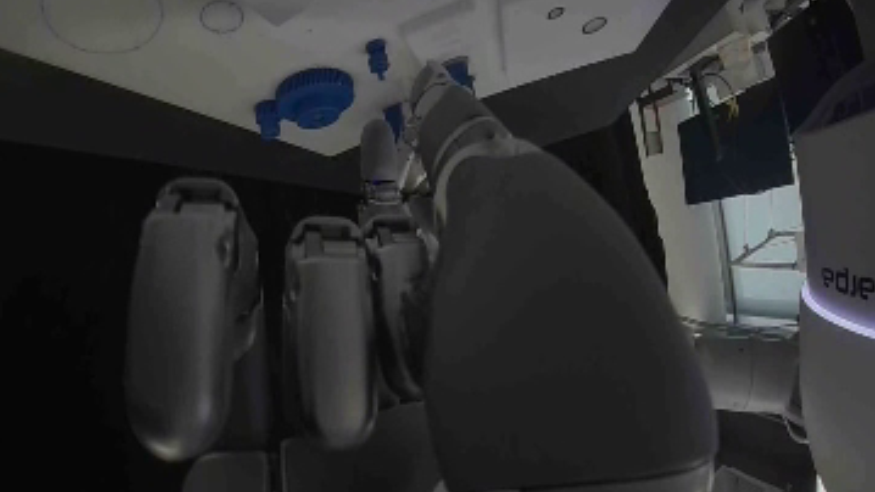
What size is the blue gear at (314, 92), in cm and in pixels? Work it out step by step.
True span ≈ 4.0 cm
Opposite edges: (314, 69), (314, 127)
Span in the image = 127 - 69 = 58 px
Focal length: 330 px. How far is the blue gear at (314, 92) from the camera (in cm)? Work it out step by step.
Distance from the camera = focal length * true span / span in the image = 330 * 4.0 / 58 = 22.8 cm
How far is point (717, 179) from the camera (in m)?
1.141
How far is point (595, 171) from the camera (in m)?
1.528
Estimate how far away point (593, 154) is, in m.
1.544
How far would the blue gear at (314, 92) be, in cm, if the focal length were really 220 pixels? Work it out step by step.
Distance from the camera = focal length * true span / span in the image = 220 * 4.0 / 58 = 15.2 cm
